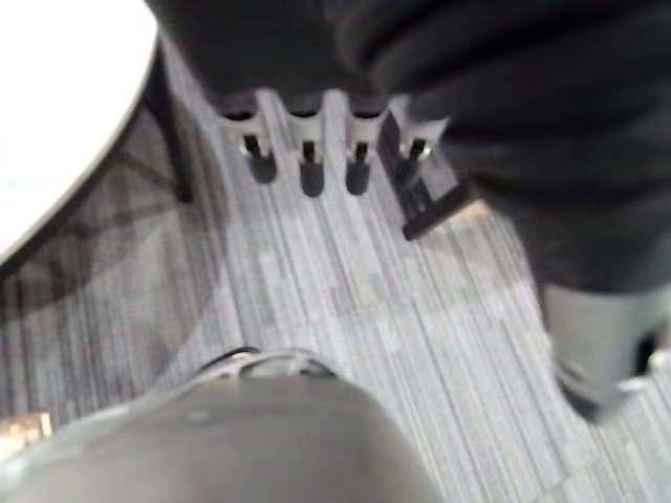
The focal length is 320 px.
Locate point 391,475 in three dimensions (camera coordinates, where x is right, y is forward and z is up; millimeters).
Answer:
(23, 152, -102)

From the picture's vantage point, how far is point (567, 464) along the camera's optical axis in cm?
64.2

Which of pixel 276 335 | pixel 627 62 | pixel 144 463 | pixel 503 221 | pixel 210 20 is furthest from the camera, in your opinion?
pixel 503 221

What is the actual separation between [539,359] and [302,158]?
757 millimetres

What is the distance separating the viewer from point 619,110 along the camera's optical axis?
1.85 inches

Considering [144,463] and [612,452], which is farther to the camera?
[612,452]

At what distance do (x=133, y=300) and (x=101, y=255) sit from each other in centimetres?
9.5

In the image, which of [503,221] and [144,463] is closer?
[144,463]

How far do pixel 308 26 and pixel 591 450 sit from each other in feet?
3.010

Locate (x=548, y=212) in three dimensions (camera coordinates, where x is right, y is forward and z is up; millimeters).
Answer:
(45, 71, 11)

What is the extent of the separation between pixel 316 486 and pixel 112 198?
621mm

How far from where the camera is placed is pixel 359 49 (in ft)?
0.198

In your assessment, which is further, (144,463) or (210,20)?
(144,463)

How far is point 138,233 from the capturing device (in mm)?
556

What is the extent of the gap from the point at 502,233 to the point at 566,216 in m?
0.784

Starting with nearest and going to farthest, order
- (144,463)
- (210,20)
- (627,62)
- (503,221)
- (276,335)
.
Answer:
(627,62)
(210,20)
(144,463)
(276,335)
(503,221)

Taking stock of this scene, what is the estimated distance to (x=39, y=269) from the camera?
0.501 m

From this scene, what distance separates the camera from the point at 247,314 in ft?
1.850

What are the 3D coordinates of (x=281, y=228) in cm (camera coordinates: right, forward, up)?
(-12.5, 62.9, 6.4)

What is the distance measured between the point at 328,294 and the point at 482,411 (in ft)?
1.252

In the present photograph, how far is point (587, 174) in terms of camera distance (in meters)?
0.061

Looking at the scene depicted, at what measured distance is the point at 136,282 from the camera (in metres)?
0.533

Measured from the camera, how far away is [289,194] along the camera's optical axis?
65.5cm
